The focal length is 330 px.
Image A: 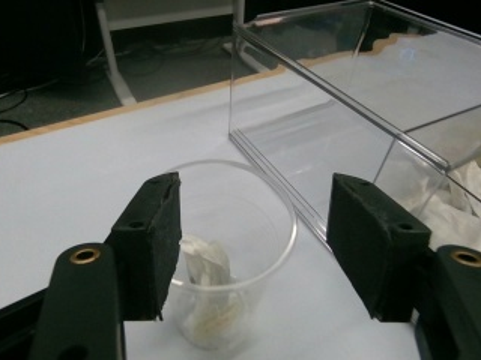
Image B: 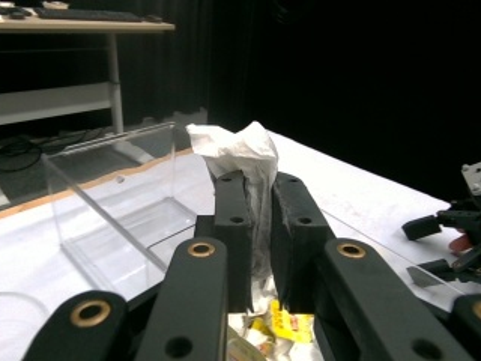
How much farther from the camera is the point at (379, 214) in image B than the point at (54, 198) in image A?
22.2 centimetres

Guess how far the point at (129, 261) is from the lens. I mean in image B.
about 24.9 centimetres

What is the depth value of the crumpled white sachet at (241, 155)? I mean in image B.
about 10.5 centimetres

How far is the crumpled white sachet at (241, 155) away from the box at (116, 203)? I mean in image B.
about 31.1 centimetres

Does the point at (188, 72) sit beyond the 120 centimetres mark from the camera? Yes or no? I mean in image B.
yes

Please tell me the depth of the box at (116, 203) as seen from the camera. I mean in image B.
about 37.7 centimetres

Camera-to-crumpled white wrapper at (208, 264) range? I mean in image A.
about 15.9 centimetres

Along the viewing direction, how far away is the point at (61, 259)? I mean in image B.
about 32.6 centimetres

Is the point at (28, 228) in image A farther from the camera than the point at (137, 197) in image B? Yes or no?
no

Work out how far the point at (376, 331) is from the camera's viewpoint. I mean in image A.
about 20.4 centimetres

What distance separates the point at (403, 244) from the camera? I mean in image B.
about 42.9 centimetres

